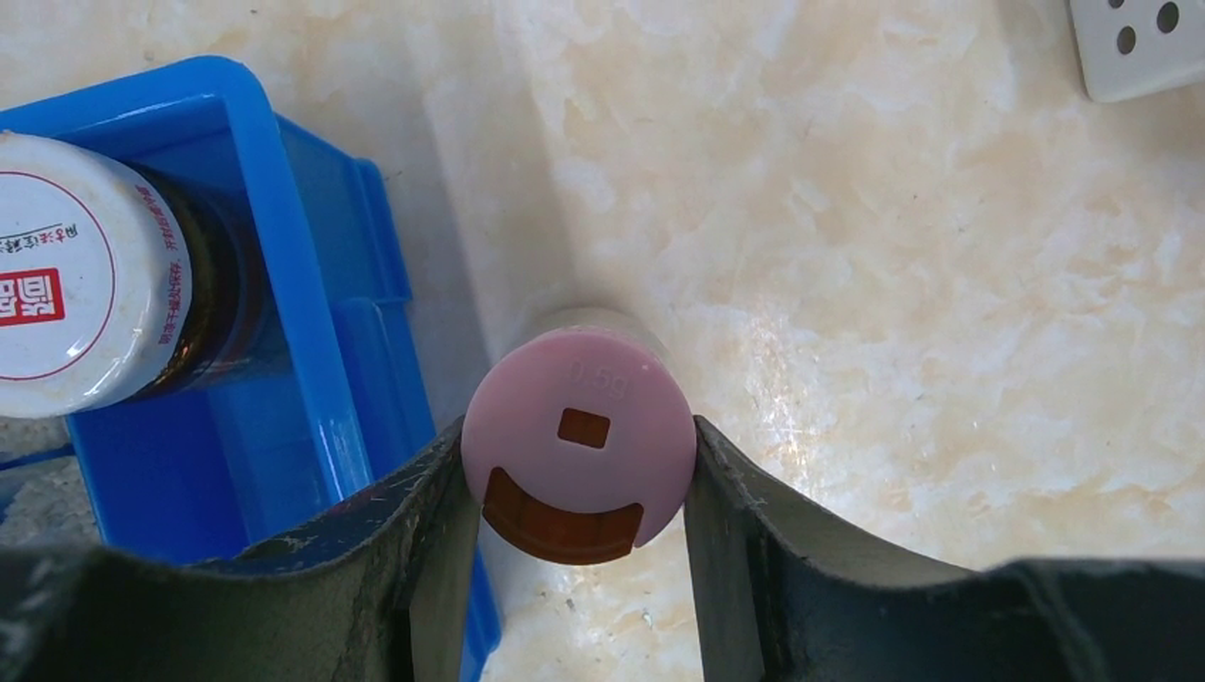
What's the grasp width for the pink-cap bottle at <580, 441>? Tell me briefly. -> The pink-cap bottle at <580, 441>: about 4.7 cm.
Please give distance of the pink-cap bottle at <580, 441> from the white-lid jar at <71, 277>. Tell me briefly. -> 11.4 cm or so.
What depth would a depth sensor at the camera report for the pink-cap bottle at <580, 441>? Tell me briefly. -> About 11.8 cm from the camera.
